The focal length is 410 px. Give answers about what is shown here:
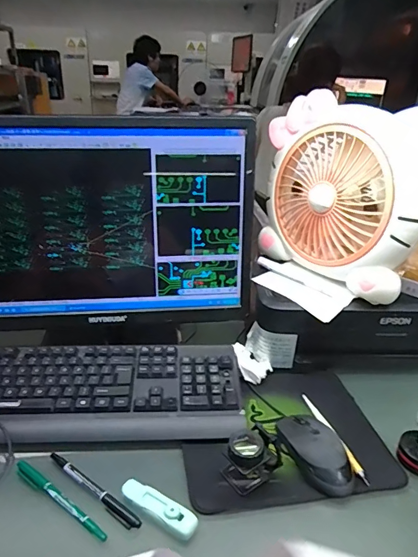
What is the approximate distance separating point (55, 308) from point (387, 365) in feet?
1.70

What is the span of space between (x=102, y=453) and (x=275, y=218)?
0.44m

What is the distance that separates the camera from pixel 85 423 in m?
0.51

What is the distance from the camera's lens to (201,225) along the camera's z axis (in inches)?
24.16

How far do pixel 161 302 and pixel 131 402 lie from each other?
16.7cm

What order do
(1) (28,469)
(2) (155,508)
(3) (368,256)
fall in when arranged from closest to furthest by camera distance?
(2) (155,508)
(1) (28,469)
(3) (368,256)

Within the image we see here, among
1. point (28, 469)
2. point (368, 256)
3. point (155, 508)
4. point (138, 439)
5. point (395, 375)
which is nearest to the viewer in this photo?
point (155, 508)

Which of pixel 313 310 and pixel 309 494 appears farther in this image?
pixel 313 310

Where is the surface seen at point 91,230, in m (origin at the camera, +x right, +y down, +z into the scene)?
(-0.171, -0.069, 0.602)

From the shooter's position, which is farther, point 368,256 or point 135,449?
point 368,256

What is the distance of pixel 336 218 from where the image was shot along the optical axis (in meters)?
0.61

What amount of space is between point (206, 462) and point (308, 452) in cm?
11.9

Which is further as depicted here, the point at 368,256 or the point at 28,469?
the point at 368,256

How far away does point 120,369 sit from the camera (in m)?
0.58

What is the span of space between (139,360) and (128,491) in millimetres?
196

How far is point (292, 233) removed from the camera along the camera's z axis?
26.55 inches

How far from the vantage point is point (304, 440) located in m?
0.49

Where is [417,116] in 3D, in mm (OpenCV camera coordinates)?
(251, -194, 509)

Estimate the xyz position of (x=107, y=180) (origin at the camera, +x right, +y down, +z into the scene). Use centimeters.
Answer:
(-14.2, -13.7, 58.2)

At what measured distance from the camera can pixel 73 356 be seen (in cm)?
60.1

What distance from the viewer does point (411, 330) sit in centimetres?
61.5

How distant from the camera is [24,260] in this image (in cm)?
59.7

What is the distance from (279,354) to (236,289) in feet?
0.39
